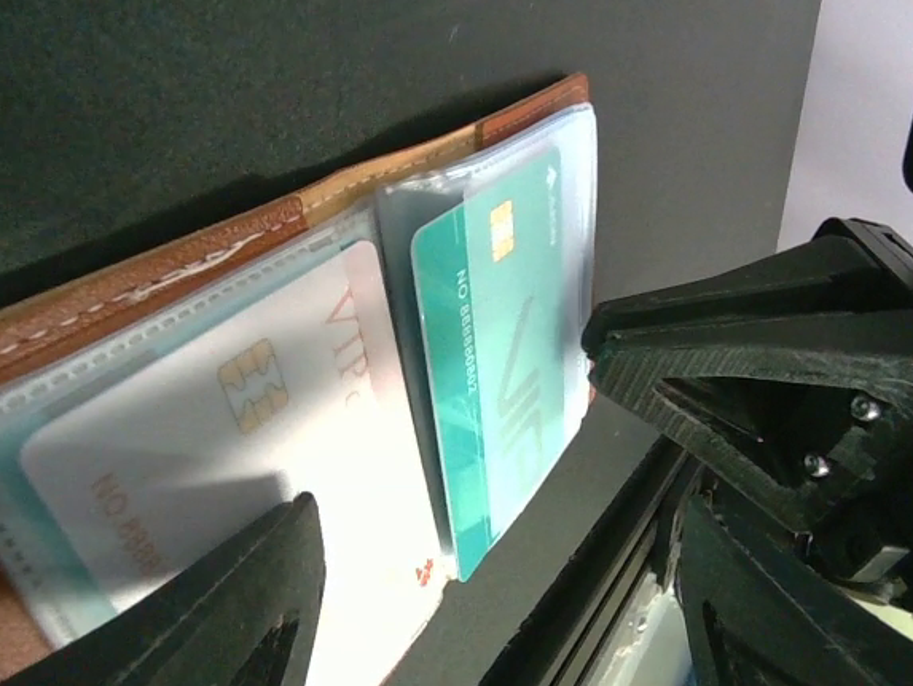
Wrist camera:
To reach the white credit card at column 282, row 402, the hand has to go left.
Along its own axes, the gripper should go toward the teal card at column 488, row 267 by 0 inches to the left and 1 inch up.
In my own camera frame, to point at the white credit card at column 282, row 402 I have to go up.
